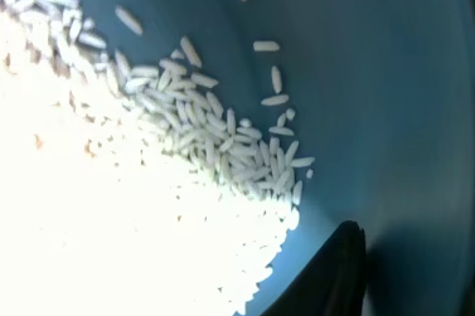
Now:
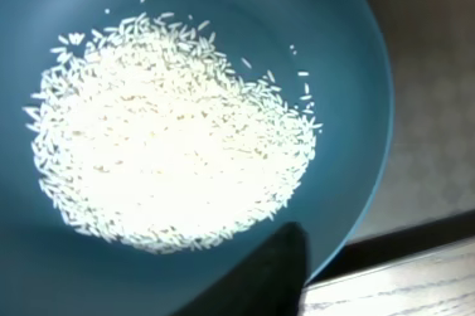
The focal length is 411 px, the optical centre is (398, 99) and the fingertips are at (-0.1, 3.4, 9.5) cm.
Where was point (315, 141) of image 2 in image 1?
[299, 194]
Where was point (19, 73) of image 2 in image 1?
out of view
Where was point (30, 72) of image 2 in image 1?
out of view
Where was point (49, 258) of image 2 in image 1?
out of view
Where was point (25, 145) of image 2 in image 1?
out of view
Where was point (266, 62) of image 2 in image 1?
[180, 20]
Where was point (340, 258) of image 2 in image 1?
out of view
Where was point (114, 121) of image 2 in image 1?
out of view
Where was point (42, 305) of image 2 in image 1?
out of view
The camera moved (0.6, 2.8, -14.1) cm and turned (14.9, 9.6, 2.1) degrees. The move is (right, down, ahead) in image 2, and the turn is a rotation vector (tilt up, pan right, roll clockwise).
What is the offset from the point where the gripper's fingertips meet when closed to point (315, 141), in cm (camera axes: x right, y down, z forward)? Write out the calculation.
In image 1: (299, 194)
Lens distortion: small
With the camera's turn undone = (299, 194) rotated by (-14.9, -9.6, -2.1) degrees = (213, 333)
Parallax in y = 333 - 141 = 192 px
Pixels from centre = 333 - 99 = 234 px
Depth = (focal length × move down - pixels from centre × move ahead) / parallax = (411 × 2.8 - 234 × (-14.1)) / 192 = (1150.8 - (-3299.4)) / 192 = 4450.2 / 192 = 23.2 cm
Right of the camera = (x - centre x) × depth / focal length = (315 - 398) × 23.2 / 411 = -4.7 cm
Down from the camera = (y - centre y) × depth / focal length = (141 - 99) × 23.2 / 411 = 2.4 cm
Offset = (right, down, depth) - fingertips = (-4.7, 2.4, 23.2) - (-0.1, 3.4, 9.5) = (-4.6, -1.0, 13.7) cm
Between the fingers? no
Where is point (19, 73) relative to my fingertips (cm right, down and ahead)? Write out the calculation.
In image 1: out of view, so can't triangulate
Depth ≈ 19.6 cm
Right of the camera ≈ -18.3 cm
Down from the camera ≈ -1.2 cm
Offset = (right, down, depth) - fingertips = (-18.3, -1.2, 19.6) - (-0.1, 3.4, 9.5) = (-18.2, -4.6, 10.1) cm
Between the fingers? no
